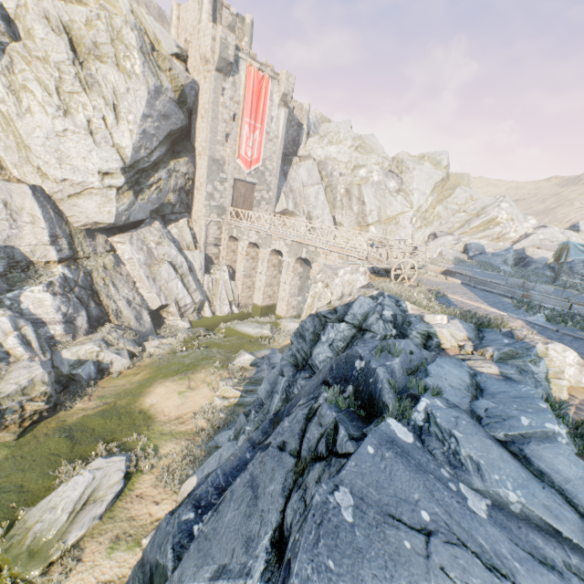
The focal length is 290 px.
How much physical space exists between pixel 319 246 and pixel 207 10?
24.6 m

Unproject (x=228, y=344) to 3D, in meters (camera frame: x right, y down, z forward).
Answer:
(-4.32, 3.57, 19.88)

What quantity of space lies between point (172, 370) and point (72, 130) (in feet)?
55.3

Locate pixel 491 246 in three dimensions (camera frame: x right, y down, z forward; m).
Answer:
(20.56, -4.66, 30.11)

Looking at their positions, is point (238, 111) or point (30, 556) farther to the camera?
point (238, 111)

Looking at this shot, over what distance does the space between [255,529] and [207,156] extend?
2759cm

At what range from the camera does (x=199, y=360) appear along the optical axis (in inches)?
680

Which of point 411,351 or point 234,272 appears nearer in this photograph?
point 411,351

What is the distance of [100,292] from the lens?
2000cm

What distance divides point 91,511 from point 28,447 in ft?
16.6

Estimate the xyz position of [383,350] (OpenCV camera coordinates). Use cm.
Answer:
(167, 107, 531)

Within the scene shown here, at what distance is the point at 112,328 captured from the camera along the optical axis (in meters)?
18.2

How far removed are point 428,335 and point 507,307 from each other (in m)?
7.22

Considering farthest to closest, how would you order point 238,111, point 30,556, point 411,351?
point 238,111
point 30,556
point 411,351

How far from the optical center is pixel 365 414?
4.54m

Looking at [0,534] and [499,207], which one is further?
[499,207]

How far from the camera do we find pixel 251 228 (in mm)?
26281

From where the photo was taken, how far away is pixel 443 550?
214cm

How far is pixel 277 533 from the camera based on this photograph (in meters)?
3.33

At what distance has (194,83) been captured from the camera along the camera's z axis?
24.8 meters

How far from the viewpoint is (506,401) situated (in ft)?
13.9

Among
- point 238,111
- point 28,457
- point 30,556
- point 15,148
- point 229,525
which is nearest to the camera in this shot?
point 229,525

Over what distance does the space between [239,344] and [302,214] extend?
68.5 ft
